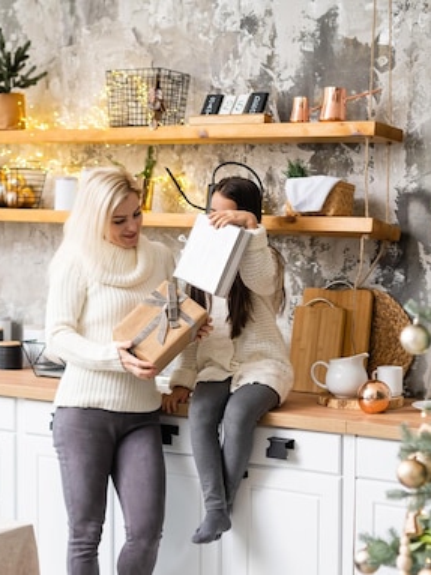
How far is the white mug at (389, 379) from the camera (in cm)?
389.6
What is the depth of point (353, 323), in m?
4.070
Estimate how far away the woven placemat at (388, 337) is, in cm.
406.2
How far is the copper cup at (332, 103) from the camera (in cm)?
398.8
